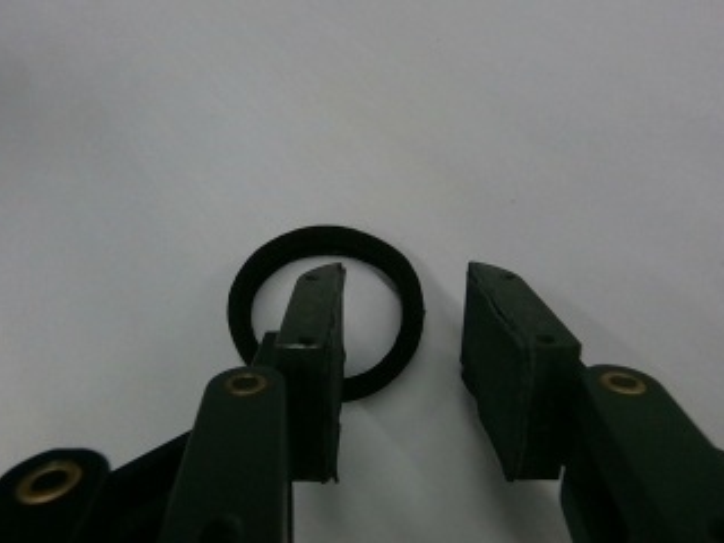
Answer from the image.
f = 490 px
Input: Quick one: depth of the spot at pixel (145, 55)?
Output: I'd say 17.8 cm.
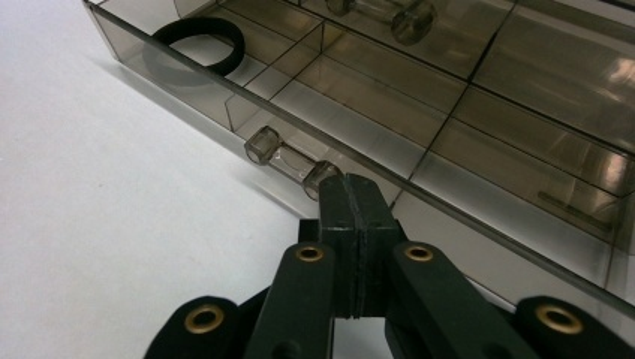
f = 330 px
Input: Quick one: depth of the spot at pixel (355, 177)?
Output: I'd say 9.6 cm.
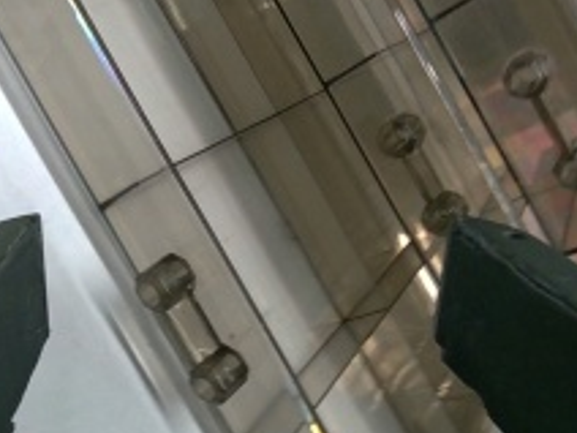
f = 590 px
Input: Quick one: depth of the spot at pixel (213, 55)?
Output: I'd say 19.3 cm.
